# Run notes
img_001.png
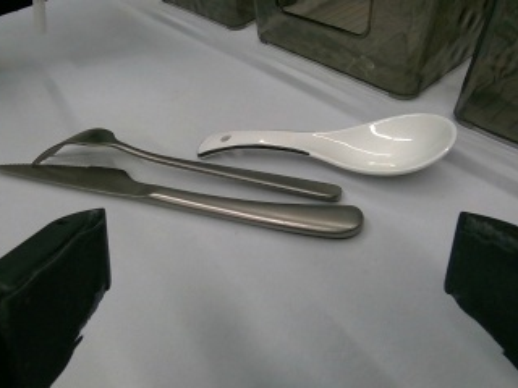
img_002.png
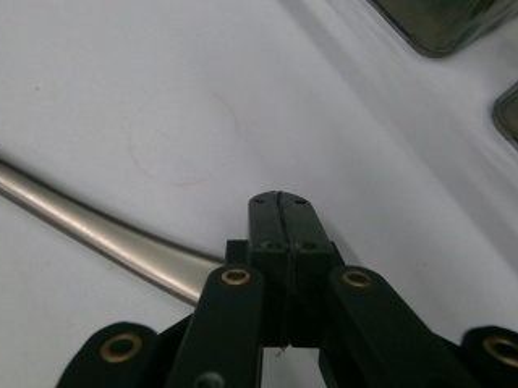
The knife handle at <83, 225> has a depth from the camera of 10.9 centimetres.
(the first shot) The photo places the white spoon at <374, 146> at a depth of 18.3 centimetres.
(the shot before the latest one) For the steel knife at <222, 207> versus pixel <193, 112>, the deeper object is pixel <193, 112>.
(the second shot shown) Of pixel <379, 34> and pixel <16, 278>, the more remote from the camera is pixel <379, 34>.
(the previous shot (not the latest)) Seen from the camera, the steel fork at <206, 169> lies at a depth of 19.3 centimetres.
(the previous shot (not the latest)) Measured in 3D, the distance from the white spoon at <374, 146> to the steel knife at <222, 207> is 8.4 centimetres.
